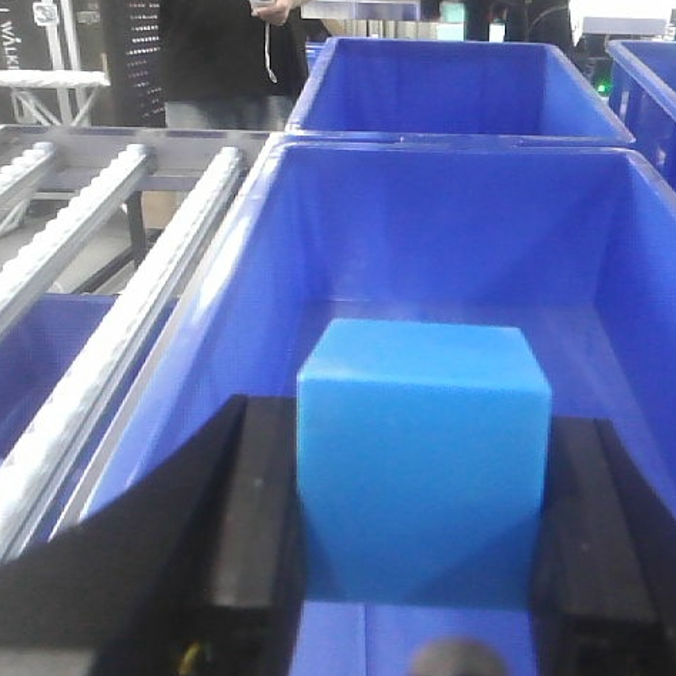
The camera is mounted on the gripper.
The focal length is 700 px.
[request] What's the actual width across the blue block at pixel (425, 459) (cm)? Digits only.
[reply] 3.4
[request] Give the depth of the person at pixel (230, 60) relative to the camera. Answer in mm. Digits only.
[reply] 1768
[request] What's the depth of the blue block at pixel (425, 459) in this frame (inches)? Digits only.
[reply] 3.8
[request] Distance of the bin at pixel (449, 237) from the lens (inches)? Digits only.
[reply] 27.2
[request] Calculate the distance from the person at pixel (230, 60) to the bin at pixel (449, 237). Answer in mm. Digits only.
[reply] 1298
